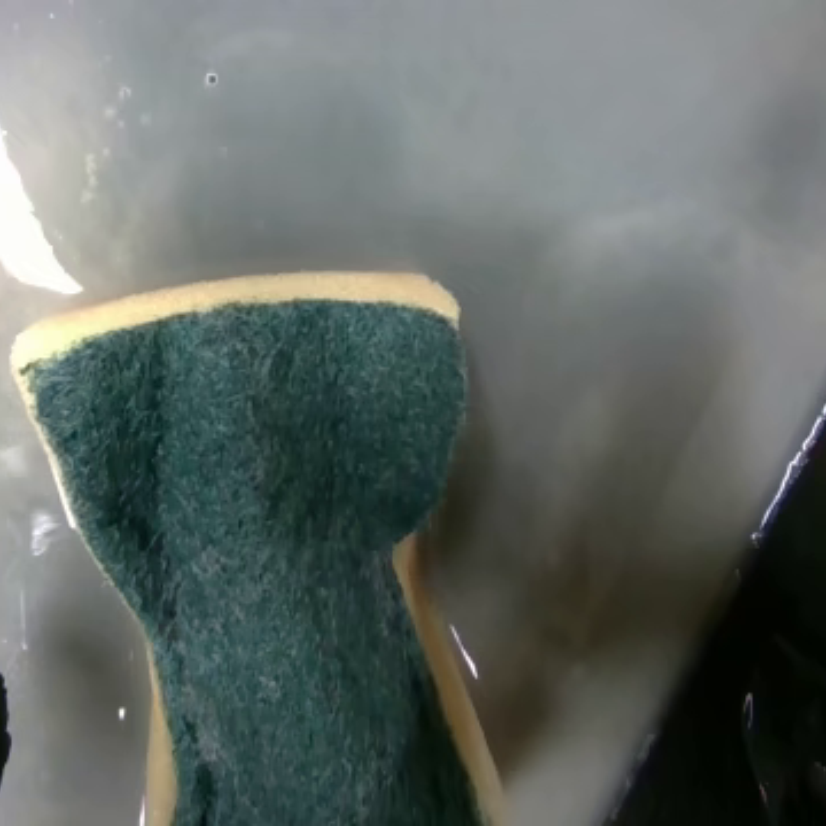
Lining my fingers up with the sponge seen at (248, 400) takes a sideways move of 14 millimeters to the left.
